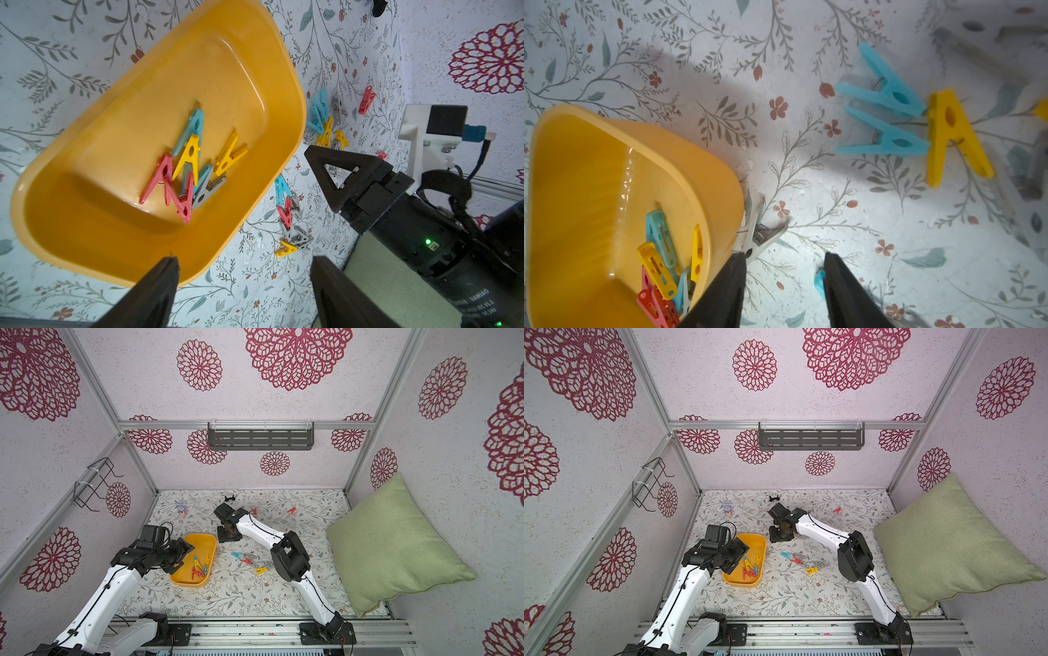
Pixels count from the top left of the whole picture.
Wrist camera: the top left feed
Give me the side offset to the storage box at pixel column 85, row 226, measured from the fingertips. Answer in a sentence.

The left/right displacement of the storage box at pixel column 85, row 226 relative to the tool tip is 13.7 cm left.

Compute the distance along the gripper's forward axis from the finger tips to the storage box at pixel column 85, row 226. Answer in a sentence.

The along-axis distance from the fingertips to the storage box at pixel column 85, row 226 works out to 5.2 cm.

